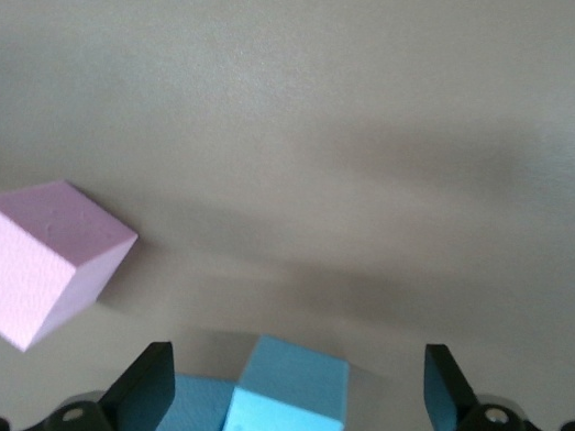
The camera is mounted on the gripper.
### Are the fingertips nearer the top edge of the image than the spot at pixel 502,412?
Yes.

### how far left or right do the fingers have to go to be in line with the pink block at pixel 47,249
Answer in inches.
The side offset from the fingertips to the pink block at pixel 47,249 works out to 5.1 inches left.

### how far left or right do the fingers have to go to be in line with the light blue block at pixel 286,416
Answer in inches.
The side offset from the fingertips to the light blue block at pixel 286,416 works out to 0.4 inches left.

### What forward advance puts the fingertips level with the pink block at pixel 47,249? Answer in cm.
For the fingertips to be even with the pink block at pixel 47,249, the arm must advance 5.2 centimeters.

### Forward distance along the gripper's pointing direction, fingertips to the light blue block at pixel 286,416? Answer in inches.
Along the tool axis, the light blue block at pixel 286,416 sits beyond the tool tip by 2.2 inches.

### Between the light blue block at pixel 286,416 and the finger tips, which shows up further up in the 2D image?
In the 2D image, the finger tips appear further up.

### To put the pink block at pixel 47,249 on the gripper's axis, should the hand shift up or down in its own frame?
For pointing at the pink block at pixel 47,249, the required vertical shift in the tool frame is up.

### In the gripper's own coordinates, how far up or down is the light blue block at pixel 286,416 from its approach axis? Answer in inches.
The gripper's vertical error to the light blue block at pixel 286,416, expressed in its own frame, is 2.1 inches down.

